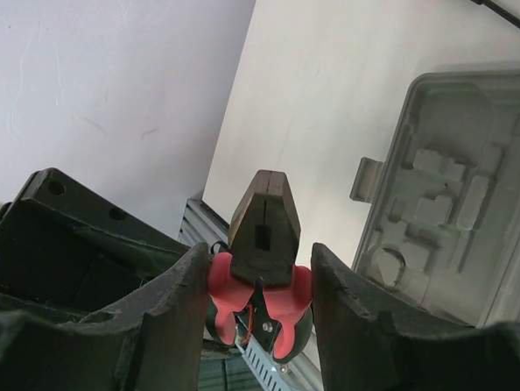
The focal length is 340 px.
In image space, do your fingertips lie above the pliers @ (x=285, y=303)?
Yes
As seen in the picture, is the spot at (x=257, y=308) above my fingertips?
No
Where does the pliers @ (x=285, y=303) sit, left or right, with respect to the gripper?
Right
